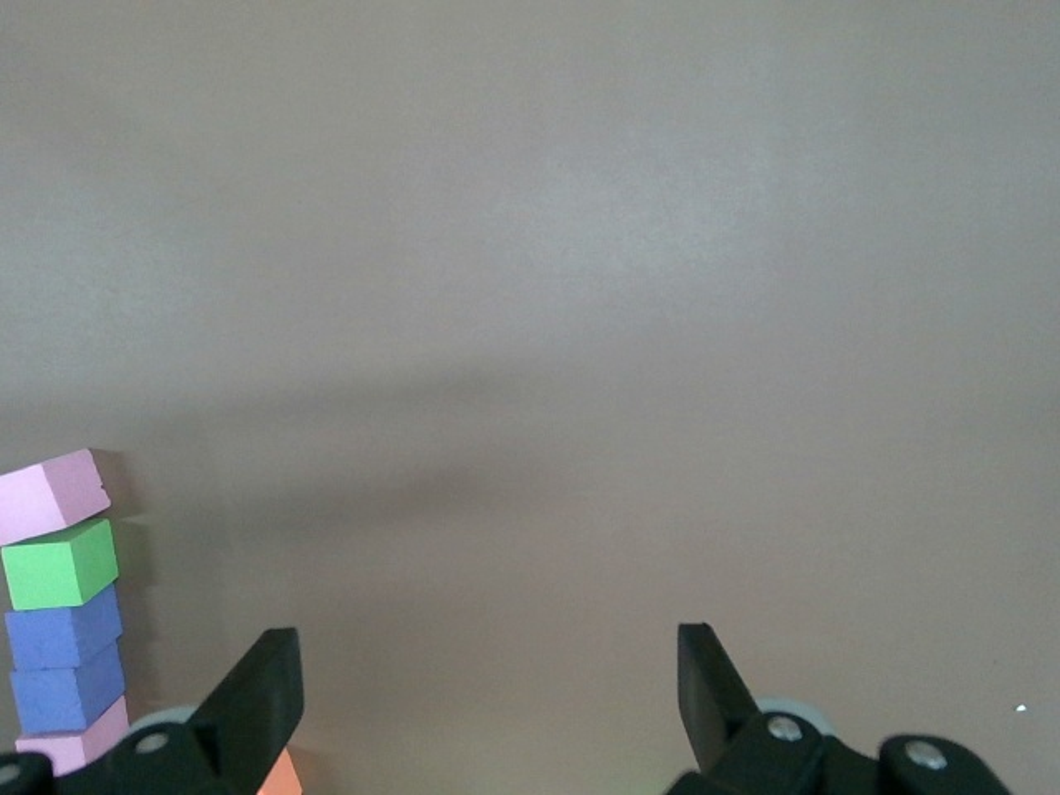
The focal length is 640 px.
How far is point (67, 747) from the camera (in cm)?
57.9
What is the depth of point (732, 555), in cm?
62.2
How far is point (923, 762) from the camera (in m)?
0.09
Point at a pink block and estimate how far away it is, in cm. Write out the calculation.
Pixel: (53, 494)
Endpoints: (37, 465), (58, 531)
Size in pixels = √((58 − 37)² + (531 − 465)²) = 69 px
True size ≈ 6.0 cm
Distance = focal length × true size / size in pixels = 640 × 6.0 / 69 = 55.7 cm
